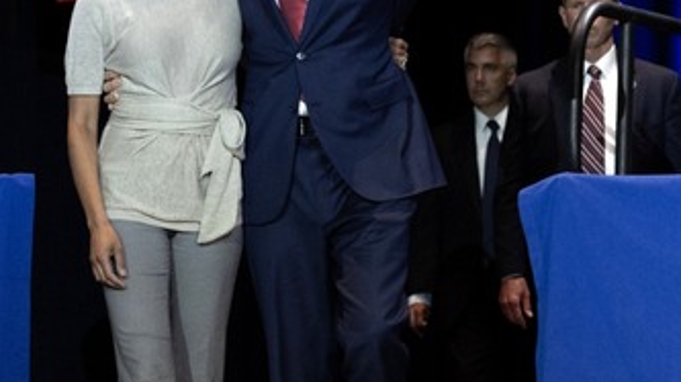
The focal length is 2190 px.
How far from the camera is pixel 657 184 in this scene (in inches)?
159

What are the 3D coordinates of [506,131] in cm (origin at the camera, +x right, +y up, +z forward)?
(53, 19, 705)

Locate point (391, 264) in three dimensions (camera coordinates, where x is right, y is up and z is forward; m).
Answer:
(0.11, -0.15, 4.61)

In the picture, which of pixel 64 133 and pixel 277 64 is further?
pixel 64 133

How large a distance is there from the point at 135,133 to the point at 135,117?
4 centimetres

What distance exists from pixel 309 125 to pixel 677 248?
0.96 m

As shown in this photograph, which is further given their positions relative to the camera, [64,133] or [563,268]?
[64,133]

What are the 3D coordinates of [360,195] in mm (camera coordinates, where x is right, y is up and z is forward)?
(43, -9, 4582)

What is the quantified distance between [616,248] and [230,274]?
0.97 meters

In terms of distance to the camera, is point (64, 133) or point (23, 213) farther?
point (64, 133)

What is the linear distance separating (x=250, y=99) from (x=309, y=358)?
573 millimetres

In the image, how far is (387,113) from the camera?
4669 millimetres

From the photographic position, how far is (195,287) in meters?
4.65

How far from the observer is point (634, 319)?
405 centimetres

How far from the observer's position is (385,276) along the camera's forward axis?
15.1 feet

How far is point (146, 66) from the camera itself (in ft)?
15.3

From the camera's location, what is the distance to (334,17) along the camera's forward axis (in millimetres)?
4643

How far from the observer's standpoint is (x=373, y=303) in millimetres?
4585

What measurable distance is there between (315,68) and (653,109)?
2345 mm

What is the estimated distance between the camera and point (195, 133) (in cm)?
464

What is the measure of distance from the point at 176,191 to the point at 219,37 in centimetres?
35
